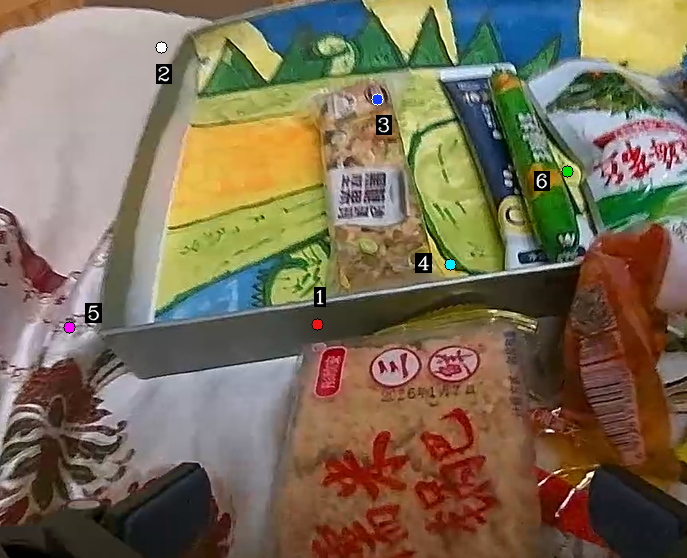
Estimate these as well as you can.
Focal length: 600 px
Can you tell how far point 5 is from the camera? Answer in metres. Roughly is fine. 0.25 metres.
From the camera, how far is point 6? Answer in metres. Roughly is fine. Around 0.27 metres.
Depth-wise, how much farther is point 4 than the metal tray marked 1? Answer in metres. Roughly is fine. Something like 0.03 metres.
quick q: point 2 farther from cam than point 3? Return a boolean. true
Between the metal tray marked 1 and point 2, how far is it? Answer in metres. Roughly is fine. About 0.26 metres, straight-line.
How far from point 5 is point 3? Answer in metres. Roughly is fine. That's roughly 0.18 metres.
